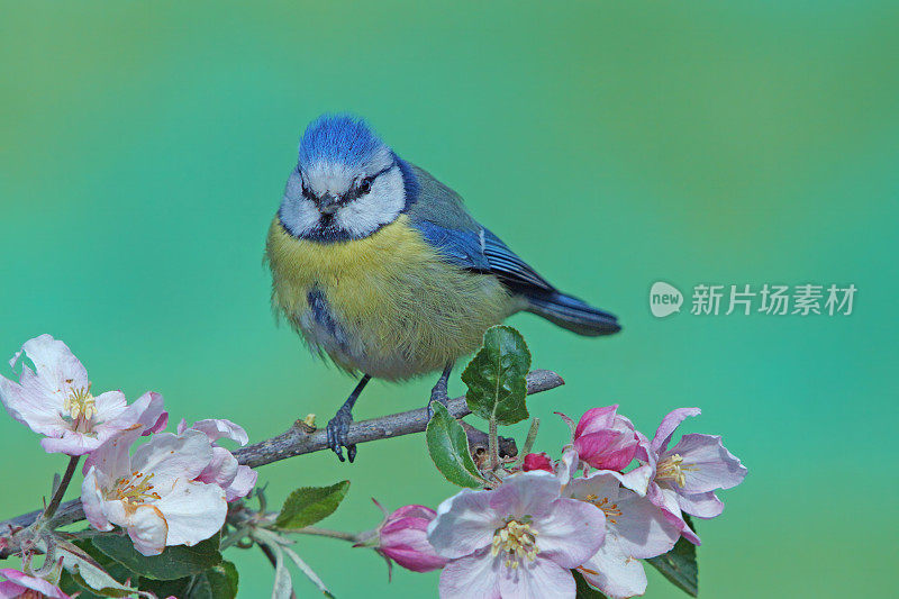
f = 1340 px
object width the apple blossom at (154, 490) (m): 0.033
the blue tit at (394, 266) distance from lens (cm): 42.7
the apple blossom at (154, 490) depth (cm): 30.4
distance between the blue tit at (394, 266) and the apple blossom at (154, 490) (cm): 14.3
